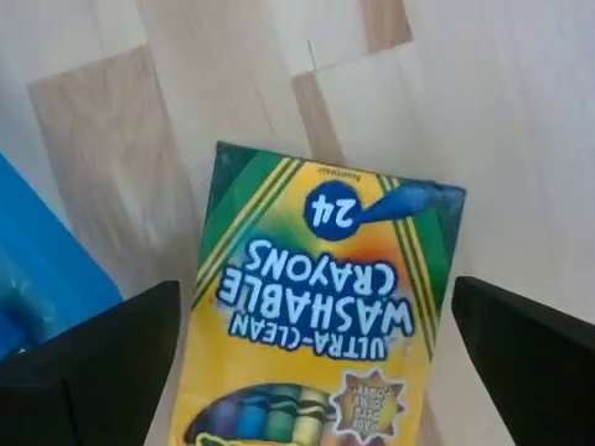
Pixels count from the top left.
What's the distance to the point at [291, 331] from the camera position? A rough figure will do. 11 centimetres
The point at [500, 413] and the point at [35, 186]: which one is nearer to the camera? the point at [500, 413]
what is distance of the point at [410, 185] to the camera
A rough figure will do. 11 centimetres
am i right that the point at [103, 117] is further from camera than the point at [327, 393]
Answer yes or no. yes
